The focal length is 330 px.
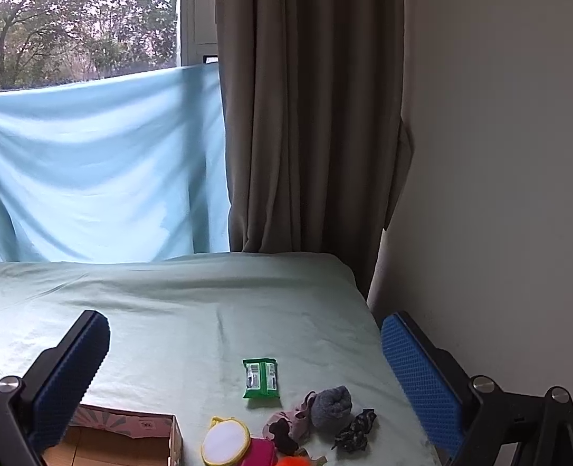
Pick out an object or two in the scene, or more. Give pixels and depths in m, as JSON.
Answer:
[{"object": "open-topped rectangular cardboard box", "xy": [121, 456], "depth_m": 0.453}, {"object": "green plastic packet", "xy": [259, 379], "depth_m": 0.644}, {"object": "dark grey rolled sock", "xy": [332, 407], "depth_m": 0.538}, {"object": "pale green bedsheet", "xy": [190, 315], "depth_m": 0.817}, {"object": "black patterned scrunchie", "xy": [356, 429], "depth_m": 0.530}]

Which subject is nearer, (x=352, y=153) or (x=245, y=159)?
(x=245, y=159)

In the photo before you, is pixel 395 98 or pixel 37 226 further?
pixel 37 226

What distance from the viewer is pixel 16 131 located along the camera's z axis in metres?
0.84

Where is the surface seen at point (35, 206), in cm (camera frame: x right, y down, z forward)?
(-98.0, -10.1, 99.8)

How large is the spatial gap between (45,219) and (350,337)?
3.894ft

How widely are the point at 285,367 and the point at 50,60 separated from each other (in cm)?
123.5

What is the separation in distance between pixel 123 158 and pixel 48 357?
109.4cm

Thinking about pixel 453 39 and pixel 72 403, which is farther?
pixel 453 39

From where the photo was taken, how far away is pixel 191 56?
3.033 ft

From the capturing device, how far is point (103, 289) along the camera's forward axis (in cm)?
82.2

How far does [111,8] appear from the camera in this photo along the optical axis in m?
0.78

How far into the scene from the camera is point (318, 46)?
2.618 ft

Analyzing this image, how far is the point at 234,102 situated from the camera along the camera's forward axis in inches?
32.11

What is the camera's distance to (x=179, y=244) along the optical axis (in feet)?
4.06

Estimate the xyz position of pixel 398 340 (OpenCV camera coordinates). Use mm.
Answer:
(41, 38, 108)

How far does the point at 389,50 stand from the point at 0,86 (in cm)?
137.8

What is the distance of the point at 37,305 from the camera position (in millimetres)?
741
